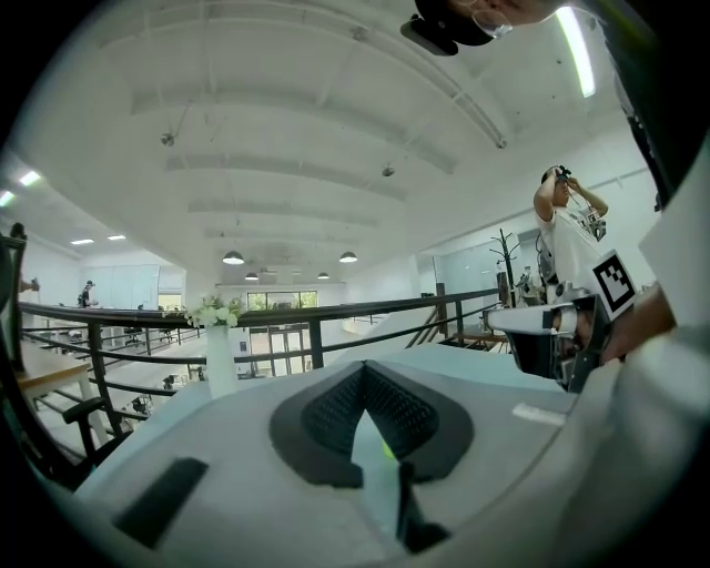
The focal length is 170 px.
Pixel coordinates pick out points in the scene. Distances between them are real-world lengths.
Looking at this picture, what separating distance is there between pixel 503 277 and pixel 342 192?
3669mm

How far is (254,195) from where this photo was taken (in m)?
3.123

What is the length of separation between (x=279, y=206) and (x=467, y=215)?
4225 mm

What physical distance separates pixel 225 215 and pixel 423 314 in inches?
200.69

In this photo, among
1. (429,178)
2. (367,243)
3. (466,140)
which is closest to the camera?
(466,140)

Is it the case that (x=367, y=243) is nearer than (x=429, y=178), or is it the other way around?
(x=429, y=178)

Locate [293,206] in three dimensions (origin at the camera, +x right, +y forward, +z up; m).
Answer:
(-1.626, 3.817, 1.820)

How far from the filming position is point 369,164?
9.336ft

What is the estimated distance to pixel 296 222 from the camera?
169.72 inches

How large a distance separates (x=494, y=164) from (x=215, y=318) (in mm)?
3999

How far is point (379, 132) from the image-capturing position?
208.4cm

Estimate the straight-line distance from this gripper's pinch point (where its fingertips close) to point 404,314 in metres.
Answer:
3.048

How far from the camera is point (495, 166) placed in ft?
7.055

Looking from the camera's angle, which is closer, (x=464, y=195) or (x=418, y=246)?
(x=464, y=195)

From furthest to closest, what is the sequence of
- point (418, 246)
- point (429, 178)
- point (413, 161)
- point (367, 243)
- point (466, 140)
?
point (367, 243) → point (418, 246) → point (429, 178) → point (413, 161) → point (466, 140)

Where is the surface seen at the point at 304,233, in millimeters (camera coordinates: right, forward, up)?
(-1669, 4912, 1430)

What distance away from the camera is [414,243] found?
4.053 metres

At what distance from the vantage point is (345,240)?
572.1 centimetres

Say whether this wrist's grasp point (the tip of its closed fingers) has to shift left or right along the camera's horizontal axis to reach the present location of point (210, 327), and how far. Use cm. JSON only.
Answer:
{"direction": "left", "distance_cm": 43.1}

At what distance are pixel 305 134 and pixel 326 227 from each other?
2.884 metres

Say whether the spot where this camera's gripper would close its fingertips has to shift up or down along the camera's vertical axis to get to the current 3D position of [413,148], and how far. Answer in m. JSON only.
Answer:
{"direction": "up", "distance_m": 2.288}

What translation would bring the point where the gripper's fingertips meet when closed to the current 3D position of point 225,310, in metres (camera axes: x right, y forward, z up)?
(-0.386, 0.289, -0.033)

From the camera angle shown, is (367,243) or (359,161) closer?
(359,161)

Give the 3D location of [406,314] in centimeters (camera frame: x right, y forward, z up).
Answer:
(88.8, 300.5, -64.6)

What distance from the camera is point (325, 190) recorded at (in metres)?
3.441

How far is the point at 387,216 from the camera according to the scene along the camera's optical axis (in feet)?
15.666

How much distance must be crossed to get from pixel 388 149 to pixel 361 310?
293.2cm
